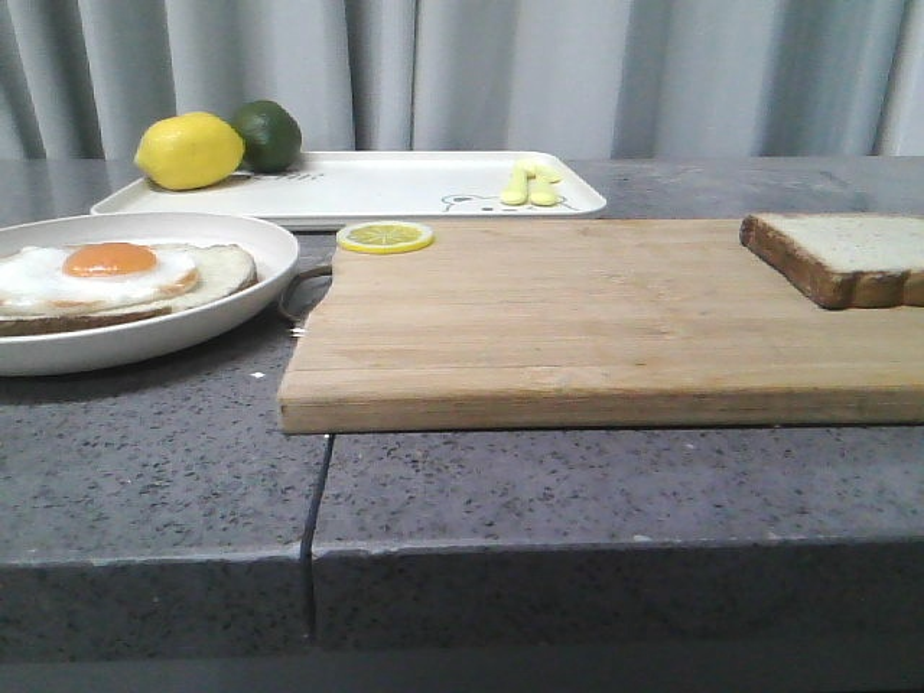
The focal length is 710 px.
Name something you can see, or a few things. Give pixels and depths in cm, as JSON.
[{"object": "green lime", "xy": [270, 132], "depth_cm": 65.6}, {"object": "grey curtain", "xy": [81, 80], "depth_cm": 85.2}]
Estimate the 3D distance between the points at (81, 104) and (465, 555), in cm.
87.3
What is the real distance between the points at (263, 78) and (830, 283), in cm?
68.1
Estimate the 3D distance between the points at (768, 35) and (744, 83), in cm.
5.2
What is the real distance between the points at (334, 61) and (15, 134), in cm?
36.2
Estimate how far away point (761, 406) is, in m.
0.261
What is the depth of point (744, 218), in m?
0.413
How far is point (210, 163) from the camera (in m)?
0.606
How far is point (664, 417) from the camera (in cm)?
26.1
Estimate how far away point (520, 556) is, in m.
0.208
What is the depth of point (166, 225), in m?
0.442
